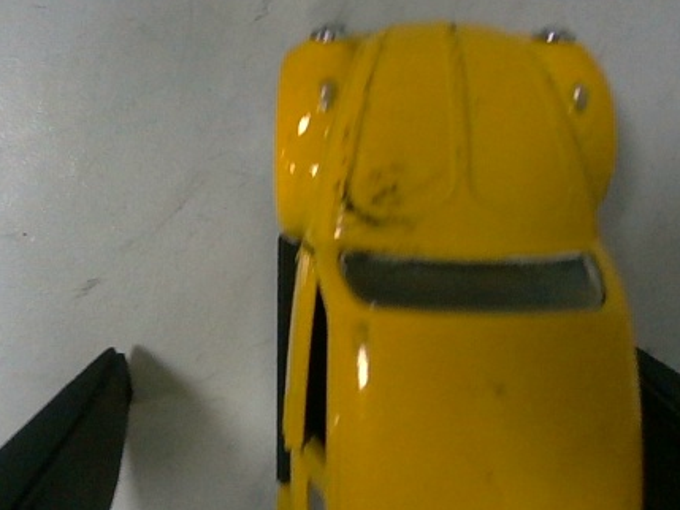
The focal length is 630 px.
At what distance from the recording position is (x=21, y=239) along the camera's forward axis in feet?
0.315

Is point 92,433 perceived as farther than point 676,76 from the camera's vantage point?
No

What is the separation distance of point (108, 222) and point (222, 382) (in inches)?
1.23

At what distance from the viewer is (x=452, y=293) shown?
0.074m

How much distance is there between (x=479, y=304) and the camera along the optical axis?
0.241ft

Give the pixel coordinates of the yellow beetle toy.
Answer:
[460,308]

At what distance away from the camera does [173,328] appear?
100 millimetres

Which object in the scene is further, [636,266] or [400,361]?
[636,266]

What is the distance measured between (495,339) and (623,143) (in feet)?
0.173

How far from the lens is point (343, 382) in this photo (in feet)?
0.229

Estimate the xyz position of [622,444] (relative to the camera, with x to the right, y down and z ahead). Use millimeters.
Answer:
(31, 21, 73)

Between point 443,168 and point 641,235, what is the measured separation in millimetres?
49

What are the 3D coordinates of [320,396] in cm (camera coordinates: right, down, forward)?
(-0.3, 1.8, 8.1)

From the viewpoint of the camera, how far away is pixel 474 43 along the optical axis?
0.080 m

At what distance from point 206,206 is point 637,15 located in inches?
3.01

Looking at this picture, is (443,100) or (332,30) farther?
(332,30)

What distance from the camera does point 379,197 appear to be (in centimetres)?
7.4

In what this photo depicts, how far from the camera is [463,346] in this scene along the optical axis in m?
0.071
